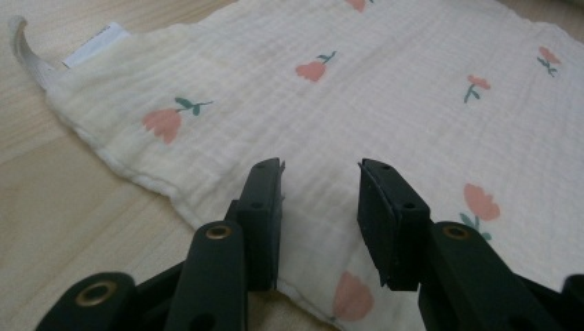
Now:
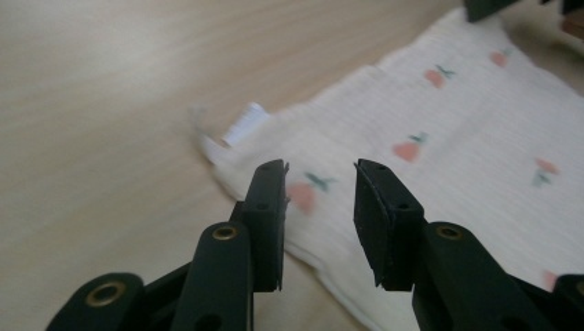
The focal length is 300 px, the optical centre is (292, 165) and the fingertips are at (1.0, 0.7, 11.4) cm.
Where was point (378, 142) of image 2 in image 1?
[275, 63]
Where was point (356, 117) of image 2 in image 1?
[250, 38]
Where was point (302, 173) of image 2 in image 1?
[172, 98]
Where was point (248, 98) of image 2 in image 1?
[103, 15]
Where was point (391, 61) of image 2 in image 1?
out of view
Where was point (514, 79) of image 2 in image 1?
[449, 3]
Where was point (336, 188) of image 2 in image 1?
[212, 110]
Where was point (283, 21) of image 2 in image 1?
out of view
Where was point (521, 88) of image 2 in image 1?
[454, 9]
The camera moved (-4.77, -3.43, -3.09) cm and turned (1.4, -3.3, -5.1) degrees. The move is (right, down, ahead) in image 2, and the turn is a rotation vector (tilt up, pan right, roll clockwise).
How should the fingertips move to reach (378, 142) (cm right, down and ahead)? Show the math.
In image 1: (275, 63)
Lens distortion: small
With the camera's turn undone = (275, 63) rotated by (-1.4, 3.3, 5.1) degrees = (301, 71)
Shift in x = 301 - 378 = -77 px
Pixels from centre = 301 - 292 = 9 px
Depth = (focal length × move right - pixels from centre × move ahead) / shift = (300 × (-4.77) - 9 × (-3.09)) / (-77) = (-1431 - (-27.81)) / (-77) = -1403.19 / (-77) = 18.2 cm
Right of the camera = (x - centre x) × depth / focal length = (378 - 292) × 18.2 / 300 = 5.2 cm
Down from the camera = (y - centre y) × depth / focal length = (142 - 165) × 18.2 / 300 = -1.4 cm
From the fingertips = (right, down, depth) - fingertips = (5.2, -1.4, 18.2) - (1.0, 0.7, 11.4) = (4.2, -2.1, 6.8) cm
Is that point where the fingertips would close? no
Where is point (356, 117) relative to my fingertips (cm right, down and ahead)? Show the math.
In image 1: (250, 38)
Lens distortion: small
With the camera's turn undone = (250, 38) rotated by (-1.4, 3.3, 5.1) degrees = (279, 45)
Shift in x = 279 - 356 = -77 px
Pixels from centre = 279 - 292 = -13 px
Depth = (focal length × move right - pixels from centre × move ahead) / shift = (300 × (-4.77) - (-13) × (-3.09)) / (-77) = (-1431 - 40.17) / (-77) = -1471.17 / (-77) = 19.1 cm
Right of the camera = (x - centre x) × depth / focal length = (356 - 292) × 19.1 / 300 = 4.1 cm
Down from the camera = (y - centre y) × depth / focal length = (117 - 165) × 19.1 / 300 = -3.1 cm
From the fingertips = (right, down, depth) - fingertips = (4.1, -3.1, 19.1) - (1.0, 0.7, 11.4) = (3.1, -3.8, 7.7) cm
Is that point where the fingertips would close? no
